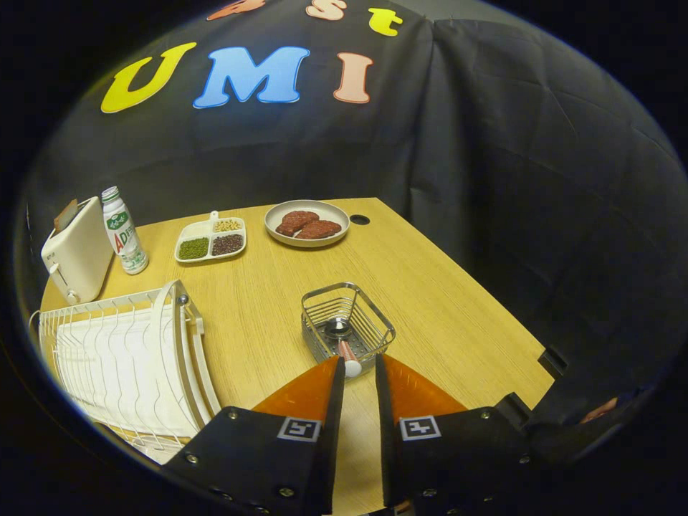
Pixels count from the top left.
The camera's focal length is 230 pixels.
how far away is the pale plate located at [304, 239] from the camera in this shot It's roughly 47.0 cm from the lens.
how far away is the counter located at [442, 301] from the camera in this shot It's roughly 39.1 cm from the lens.
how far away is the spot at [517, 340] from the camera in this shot It's roughly 30.7 cm from the lens.
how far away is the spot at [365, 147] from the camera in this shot It's roughly 82.9 cm from the lens.
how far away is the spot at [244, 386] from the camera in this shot It's roughly 22.3 cm from the lens.
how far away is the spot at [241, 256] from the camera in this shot It's roughly 44.3 cm from the lens.
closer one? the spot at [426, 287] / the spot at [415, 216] The spot at [426, 287].
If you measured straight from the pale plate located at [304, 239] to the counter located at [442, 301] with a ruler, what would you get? Estimated: 29.9 cm.
